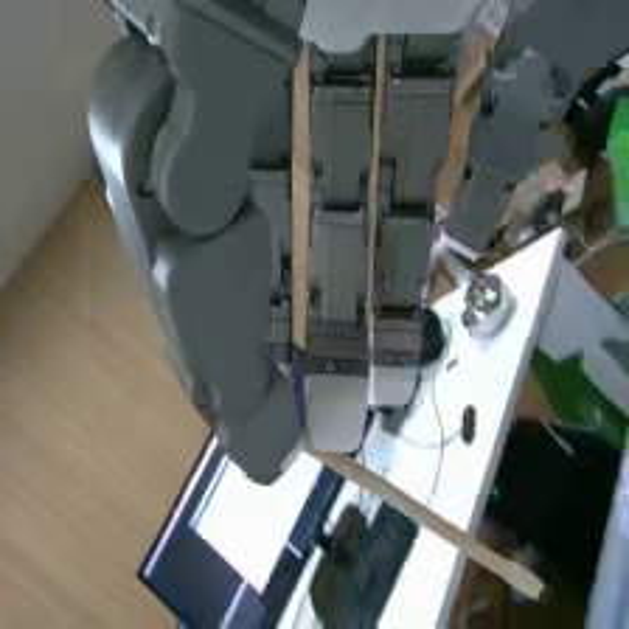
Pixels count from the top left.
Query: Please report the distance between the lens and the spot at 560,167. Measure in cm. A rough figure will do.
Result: That's 203 centimetres.
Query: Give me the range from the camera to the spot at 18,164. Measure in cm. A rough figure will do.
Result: Roughly 195 centimetres from the viewpoint.
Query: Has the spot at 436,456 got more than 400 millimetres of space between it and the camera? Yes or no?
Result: yes
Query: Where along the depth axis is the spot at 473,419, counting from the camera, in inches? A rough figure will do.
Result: Roughly 29 inches from the viewpoint.
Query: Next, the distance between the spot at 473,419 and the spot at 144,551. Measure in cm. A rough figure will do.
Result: About 234 centimetres, straight-line.
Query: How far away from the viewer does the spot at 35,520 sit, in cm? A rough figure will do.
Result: It's roughly 224 centimetres from the lens.
